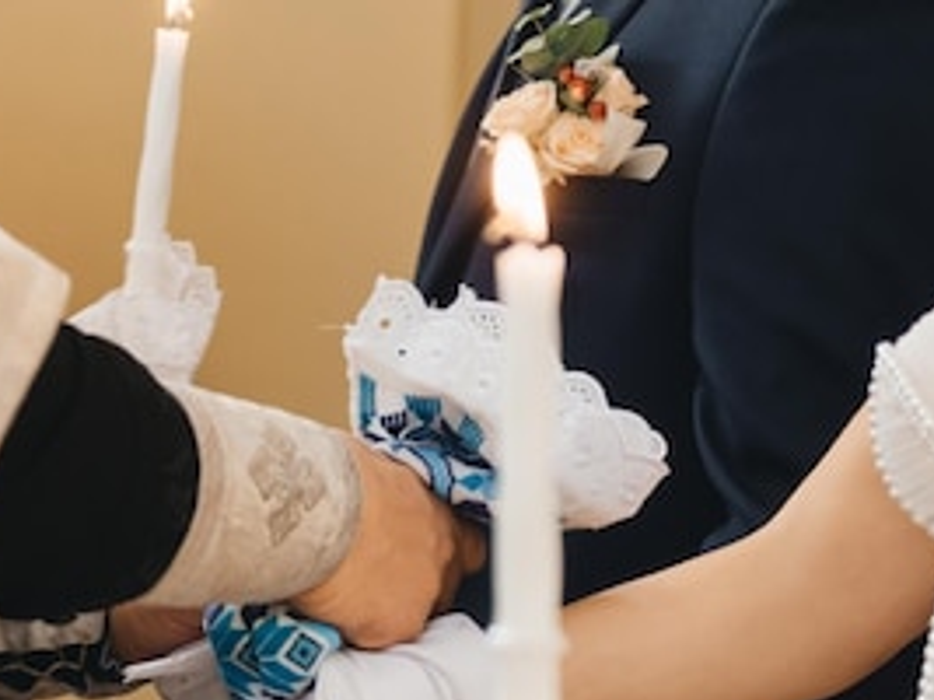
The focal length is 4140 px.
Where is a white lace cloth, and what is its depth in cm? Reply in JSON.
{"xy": [159, 309], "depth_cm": 203.9}
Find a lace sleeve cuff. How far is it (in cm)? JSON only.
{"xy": [260, 505], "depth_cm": 190.6}
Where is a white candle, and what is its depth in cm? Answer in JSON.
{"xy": [529, 505], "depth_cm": 132.4}
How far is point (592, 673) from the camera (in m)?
1.981
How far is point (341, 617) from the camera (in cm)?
196.5
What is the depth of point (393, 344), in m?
1.991
